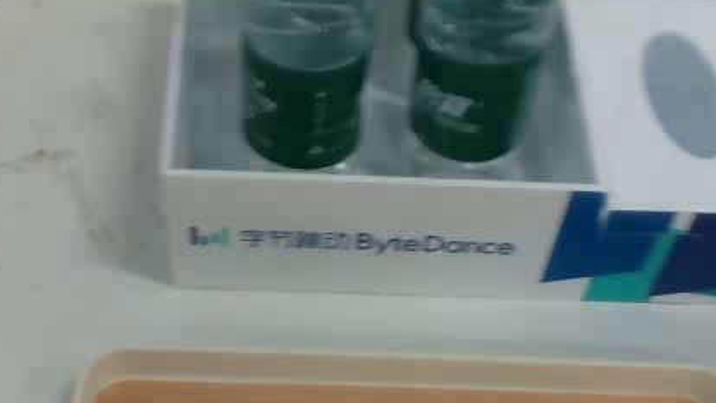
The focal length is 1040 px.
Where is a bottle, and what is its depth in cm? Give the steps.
Position in the image: (307, 45)
Edges: (243, 49), (372, 49)
Apparent size = 372 - 243 = 129 px
Real size ≈ 5.8 cm
Depth = focal length × real size / apparent size = 1040 × 5.8 / 129 = 46.8 cm
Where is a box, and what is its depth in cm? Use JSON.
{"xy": [678, 185], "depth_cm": 47.3}
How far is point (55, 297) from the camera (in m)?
0.497
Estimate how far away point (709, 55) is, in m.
0.526
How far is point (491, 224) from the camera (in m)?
0.471
